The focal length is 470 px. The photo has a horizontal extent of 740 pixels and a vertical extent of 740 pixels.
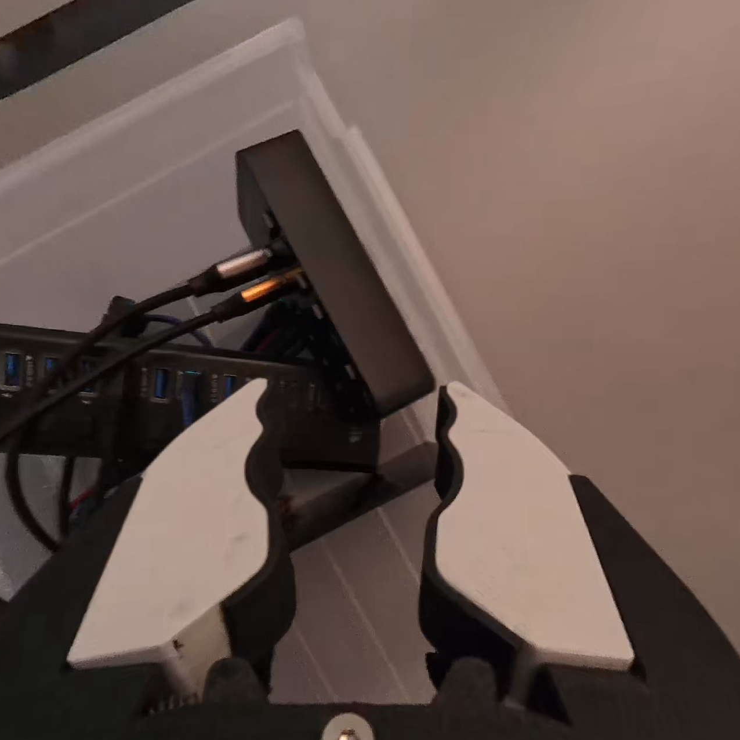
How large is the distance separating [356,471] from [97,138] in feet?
0.511

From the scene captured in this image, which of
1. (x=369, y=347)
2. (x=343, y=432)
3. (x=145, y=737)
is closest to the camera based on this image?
(x=145, y=737)

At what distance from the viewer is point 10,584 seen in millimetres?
184

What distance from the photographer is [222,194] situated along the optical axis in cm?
24.4

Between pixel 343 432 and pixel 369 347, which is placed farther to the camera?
pixel 343 432

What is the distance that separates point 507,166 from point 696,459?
18.1 cm

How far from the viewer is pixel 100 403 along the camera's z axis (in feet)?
0.598

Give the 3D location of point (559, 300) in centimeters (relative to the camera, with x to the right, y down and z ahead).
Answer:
(9.7, -3.4, 24.8)

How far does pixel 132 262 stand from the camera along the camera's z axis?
24.1 centimetres

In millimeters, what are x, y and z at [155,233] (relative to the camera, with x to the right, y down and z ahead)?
(-108, -67, 242)

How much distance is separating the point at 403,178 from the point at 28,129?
0.625 feet

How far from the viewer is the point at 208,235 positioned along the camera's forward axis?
244 mm

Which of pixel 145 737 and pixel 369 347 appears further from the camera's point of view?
pixel 369 347

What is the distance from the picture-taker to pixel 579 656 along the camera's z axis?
0.192ft

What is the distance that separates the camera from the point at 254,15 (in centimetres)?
25.3

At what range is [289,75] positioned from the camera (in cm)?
16.6

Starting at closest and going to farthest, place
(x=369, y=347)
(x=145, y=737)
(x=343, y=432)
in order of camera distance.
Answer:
(x=145, y=737)
(x=369, y=347)
(x=343, y=432)

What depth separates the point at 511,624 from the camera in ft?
0.203

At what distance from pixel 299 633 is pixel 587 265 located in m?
0.244

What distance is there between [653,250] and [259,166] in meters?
0.202

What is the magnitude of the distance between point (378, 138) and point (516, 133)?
0.070 m

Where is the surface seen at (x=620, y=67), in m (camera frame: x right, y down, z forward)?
(0.126, -0.150, 0.256)

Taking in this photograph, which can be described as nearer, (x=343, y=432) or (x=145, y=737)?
(x=145, y=737)
